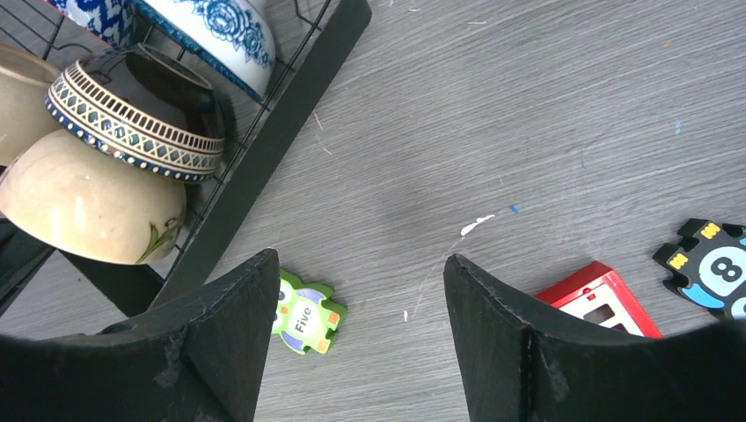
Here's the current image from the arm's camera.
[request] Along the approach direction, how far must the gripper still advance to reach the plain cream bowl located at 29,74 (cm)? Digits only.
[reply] 15.4
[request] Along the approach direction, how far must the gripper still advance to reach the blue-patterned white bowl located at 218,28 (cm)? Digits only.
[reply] 15.0
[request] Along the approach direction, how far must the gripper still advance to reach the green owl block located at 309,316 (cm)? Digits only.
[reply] 5.0
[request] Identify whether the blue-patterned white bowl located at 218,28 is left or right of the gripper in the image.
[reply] left
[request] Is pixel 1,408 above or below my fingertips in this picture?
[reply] Below
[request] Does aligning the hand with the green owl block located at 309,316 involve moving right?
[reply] No
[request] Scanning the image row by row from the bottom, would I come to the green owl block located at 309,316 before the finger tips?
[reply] Yes
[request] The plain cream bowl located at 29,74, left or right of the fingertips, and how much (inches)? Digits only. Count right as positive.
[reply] -8.8
